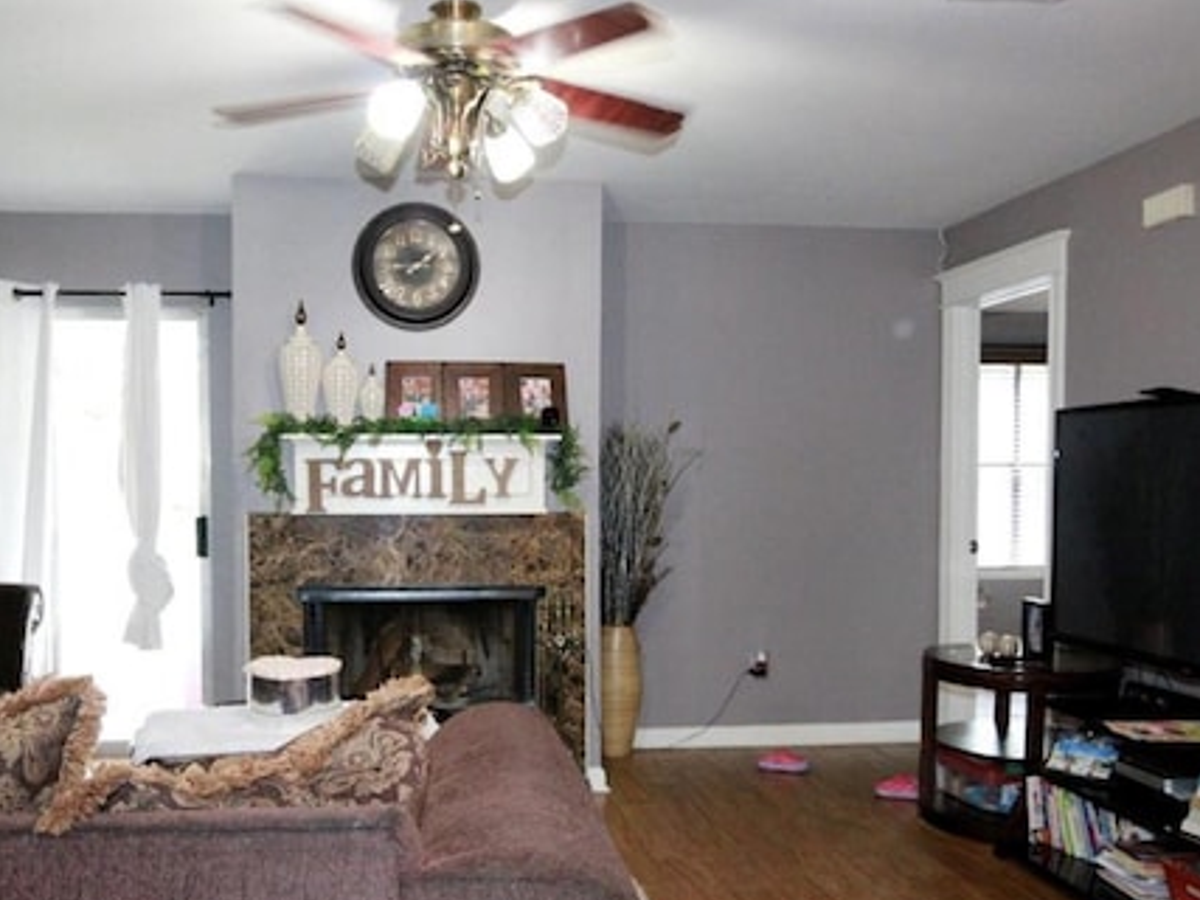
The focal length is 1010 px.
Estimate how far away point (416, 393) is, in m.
3.97
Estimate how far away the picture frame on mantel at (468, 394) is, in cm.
398.0
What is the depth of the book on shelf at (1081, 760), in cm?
303.3
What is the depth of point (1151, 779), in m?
2.74
